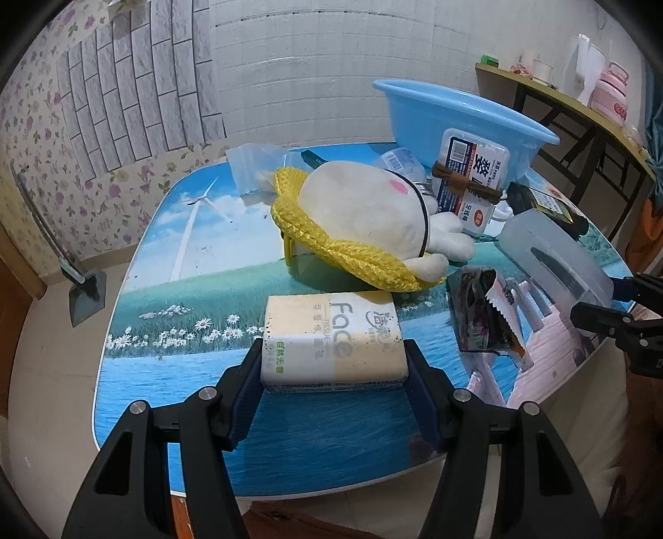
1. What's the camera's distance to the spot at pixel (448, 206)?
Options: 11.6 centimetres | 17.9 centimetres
17.9 centimetres
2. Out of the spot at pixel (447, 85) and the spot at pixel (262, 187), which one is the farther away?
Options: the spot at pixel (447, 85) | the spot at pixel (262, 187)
the spot at pixel (447, 85)
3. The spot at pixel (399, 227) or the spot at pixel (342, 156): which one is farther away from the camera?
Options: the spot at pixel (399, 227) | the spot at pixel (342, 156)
the spot at pixel (342, 156)
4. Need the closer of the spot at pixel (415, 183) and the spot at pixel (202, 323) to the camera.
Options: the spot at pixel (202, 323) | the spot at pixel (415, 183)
the spot at pixel (202, 323)
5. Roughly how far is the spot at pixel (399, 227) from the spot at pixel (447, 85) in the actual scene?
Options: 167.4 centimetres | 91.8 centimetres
91.8 centimetres
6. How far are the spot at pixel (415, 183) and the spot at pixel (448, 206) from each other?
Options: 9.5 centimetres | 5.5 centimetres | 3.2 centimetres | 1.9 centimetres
3.2 centimetres
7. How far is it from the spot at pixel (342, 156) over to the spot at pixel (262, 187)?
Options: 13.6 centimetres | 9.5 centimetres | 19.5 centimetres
13.6 centimetres
